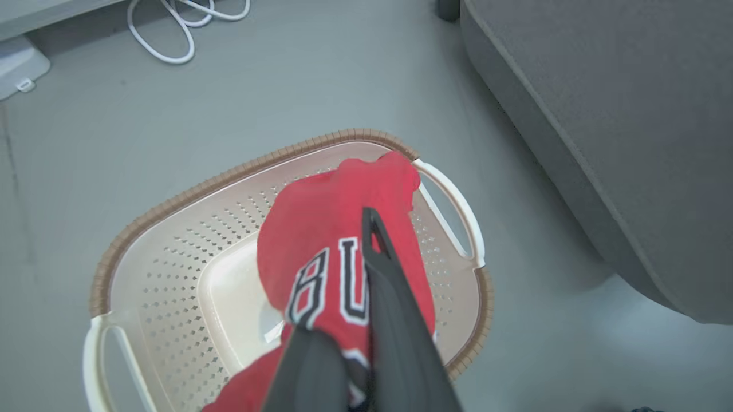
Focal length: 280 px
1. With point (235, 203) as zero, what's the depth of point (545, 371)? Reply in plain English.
Roughly 10.3 cm farther from the camera.
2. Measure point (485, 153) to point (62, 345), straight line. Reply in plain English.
The distance is about 62.8 cm.
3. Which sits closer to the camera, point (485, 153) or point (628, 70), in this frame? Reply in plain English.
Point (628, 70) is closer to the camera.
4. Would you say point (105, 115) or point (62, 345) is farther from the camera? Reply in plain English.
Point (105, 115) lies farther out.
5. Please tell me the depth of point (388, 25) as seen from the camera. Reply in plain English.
About 49.8 cm.
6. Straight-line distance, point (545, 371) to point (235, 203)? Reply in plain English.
Just about 46.6 cm.
